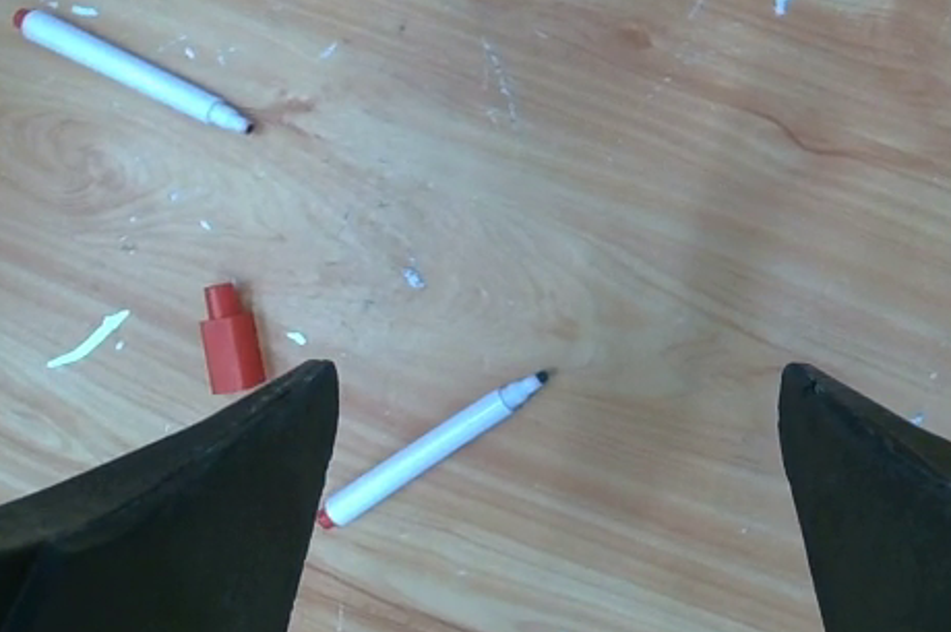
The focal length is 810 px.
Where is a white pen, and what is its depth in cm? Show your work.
Position in the image: (52, 32)
Opposite edges: (15, 15), (251, 129)
Size in the image = sqrt((251 - 15)**2 + (129 - 15)**2) = 262 px
True size ~ 8.3 cm
Depth = focal length * true size / size in the image = 810 * 8.3 / 262 = 25.7 cm
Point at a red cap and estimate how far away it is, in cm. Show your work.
Position in the image: (230, 341)
Opposite edges: (204, 343), (254, 332)
Size in the image = sqrt((254 - 204)**2 + (343 - 332)**2) = 51 px
True size ~ 1.5 cm
Depth = focal length * true size / size in the image = 810 * 1.5 / 51 = 23.8 cm
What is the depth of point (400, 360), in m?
0.253
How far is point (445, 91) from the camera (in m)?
0.247
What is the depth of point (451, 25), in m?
0.245
